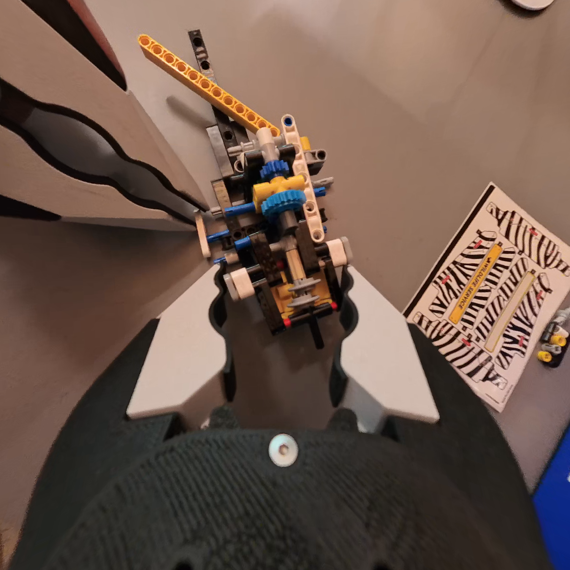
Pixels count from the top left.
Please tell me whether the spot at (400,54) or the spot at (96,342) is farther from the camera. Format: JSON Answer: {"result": "spot at (400,54)"}
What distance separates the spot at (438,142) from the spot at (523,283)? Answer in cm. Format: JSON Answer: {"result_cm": 13.2}
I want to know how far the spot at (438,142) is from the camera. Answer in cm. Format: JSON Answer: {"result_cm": 18.9}
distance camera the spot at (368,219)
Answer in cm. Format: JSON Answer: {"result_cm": 17.7}
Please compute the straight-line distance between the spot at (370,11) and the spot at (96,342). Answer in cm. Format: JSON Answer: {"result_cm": 31.3}
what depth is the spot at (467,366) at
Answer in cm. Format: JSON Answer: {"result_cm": 18.0}
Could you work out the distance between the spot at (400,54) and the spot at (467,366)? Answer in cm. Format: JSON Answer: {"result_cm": 24.8}
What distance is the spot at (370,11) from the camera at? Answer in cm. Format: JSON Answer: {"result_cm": 18.7}
